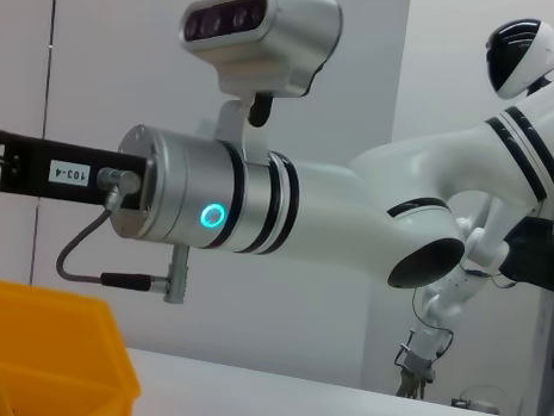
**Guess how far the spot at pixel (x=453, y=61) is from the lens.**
229 cm

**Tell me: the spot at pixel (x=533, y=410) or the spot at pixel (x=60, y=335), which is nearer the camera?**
the spot at pixel (x=60, y=335)

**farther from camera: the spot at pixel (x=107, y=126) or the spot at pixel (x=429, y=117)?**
the spot at pixel (x=429, y=117)

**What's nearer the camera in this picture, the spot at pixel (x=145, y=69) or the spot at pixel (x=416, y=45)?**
the spot at pixel (x=145, y=69)

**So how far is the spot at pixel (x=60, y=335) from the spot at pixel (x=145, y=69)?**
39 cm

